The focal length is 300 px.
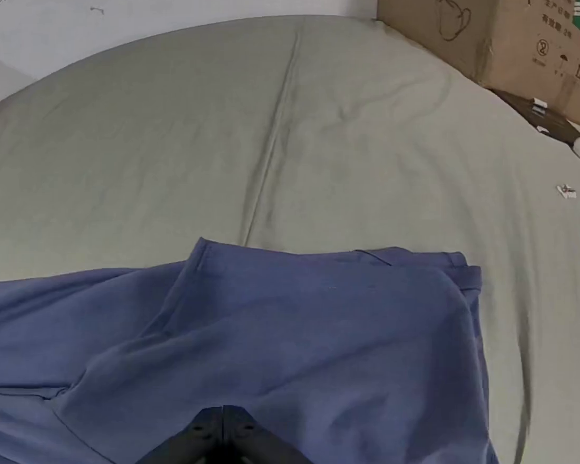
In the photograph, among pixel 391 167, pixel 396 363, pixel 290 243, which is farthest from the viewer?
pixel 391 167

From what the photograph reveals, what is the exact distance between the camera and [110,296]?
0.572 feet

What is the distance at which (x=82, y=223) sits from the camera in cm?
23.8

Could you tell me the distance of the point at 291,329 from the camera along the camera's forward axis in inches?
6.55

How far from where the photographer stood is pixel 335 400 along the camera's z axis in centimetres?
14.0

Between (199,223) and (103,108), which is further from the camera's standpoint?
(103,108)

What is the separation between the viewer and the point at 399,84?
1.431 feet

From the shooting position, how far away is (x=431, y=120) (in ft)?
1.183

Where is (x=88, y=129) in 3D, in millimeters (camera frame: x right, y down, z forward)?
(-291, -171, 370)

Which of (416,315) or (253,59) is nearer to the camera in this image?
(416,315)

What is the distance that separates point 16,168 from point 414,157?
550 millimetres

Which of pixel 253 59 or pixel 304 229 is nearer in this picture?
pixel 304 229

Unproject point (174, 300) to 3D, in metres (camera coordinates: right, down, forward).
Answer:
(-0.072, 0.043, 0.175)

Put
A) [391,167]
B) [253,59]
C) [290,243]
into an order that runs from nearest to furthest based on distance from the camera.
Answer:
[290,243] → [391,167] → [253,59]

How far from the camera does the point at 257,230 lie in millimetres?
229

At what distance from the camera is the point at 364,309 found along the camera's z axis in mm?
176

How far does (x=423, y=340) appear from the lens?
0.163 m

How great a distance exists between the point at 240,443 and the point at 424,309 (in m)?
0.145

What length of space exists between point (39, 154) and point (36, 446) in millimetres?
424

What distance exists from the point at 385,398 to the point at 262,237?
13.9 cm

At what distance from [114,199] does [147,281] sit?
125 mm

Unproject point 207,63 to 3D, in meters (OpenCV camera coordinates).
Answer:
(-0.136, -0.327, 0.506)

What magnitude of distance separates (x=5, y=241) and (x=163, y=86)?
1.156 feet
